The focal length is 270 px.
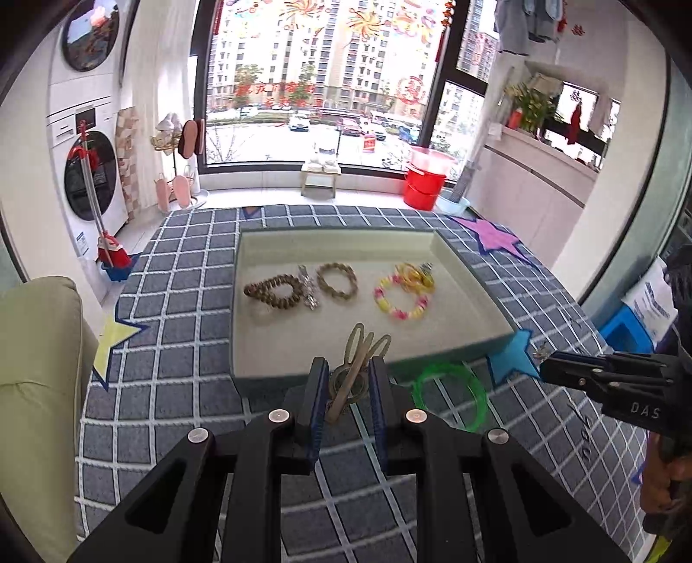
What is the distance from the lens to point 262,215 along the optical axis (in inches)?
16.16

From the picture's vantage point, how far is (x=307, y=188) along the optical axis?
6.143 feet

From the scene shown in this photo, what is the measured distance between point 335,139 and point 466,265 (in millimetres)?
1882

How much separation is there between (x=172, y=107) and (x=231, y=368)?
194.8 cm

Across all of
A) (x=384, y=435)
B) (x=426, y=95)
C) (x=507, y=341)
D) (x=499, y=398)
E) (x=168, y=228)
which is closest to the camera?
(x=384, y=435)

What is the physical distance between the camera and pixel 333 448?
0.179m

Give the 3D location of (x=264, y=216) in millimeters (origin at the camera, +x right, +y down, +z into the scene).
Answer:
(-138, -131, 410)

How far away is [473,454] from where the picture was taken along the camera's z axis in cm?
6.0

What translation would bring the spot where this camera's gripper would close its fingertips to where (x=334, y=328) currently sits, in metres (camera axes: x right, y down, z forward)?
(-0.014, -0.003, 0.132)

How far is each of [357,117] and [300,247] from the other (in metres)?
1.876

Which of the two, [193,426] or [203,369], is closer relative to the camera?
[193,426]

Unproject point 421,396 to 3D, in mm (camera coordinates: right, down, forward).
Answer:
(65, 89, 221)

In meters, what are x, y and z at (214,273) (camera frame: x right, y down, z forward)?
(-0.165, -0.028, 0.297)

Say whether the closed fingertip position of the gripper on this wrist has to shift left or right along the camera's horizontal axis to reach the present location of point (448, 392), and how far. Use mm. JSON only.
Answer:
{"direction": "right", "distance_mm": 95}

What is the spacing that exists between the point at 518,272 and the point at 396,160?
1.915 m

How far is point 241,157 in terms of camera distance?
1.722 m

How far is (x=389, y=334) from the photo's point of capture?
0.268 meters

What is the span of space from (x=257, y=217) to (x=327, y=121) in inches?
68.35

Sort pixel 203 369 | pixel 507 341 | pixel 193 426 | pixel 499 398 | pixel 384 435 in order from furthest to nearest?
pixel 507 341, pixel 499 398, pixel 203 369, pixel 193 426, pixel 384 435

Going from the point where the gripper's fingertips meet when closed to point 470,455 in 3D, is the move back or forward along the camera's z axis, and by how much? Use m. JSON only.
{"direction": "back", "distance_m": 0.071}

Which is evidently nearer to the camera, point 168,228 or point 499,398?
point 499,398

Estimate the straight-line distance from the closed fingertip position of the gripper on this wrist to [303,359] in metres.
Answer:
0.110

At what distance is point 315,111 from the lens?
63.30 inches

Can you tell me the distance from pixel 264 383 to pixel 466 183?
90.31 inches

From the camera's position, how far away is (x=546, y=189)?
1287mm

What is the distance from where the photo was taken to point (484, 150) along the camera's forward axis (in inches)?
70.11

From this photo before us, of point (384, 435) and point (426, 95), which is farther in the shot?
point (426, 95)
